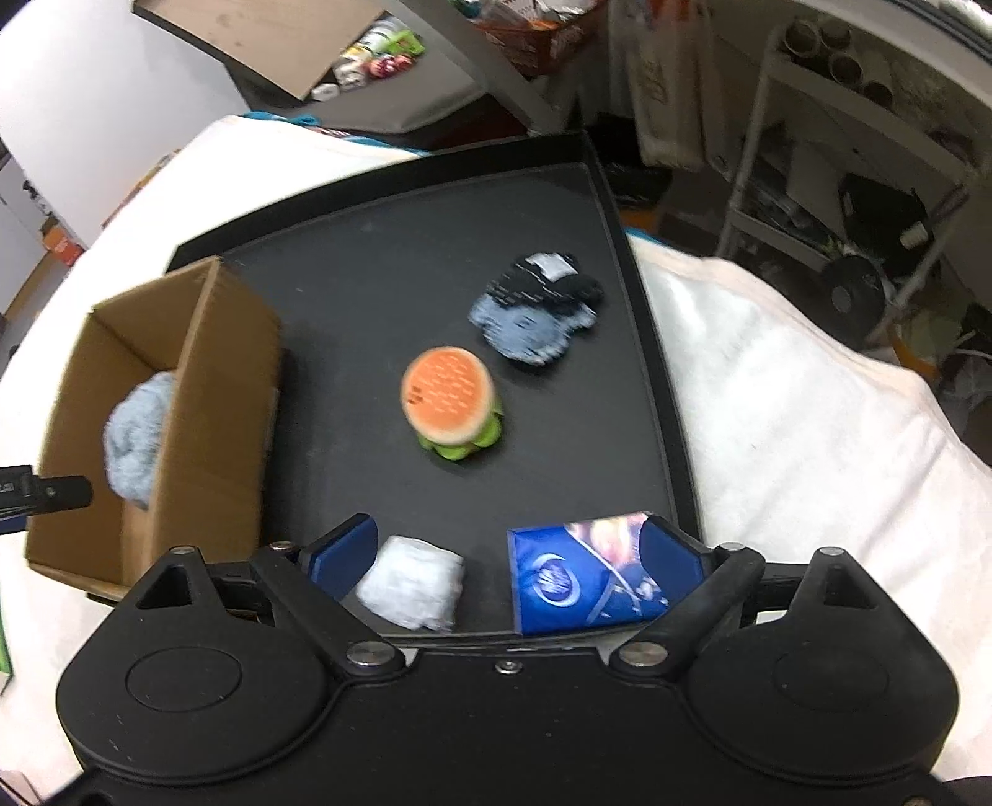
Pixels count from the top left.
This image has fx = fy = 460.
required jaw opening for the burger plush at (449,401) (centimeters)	4.8
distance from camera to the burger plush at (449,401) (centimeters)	23.5
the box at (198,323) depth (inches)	8.1
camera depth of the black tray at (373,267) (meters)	0.325
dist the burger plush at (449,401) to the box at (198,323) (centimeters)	14.6
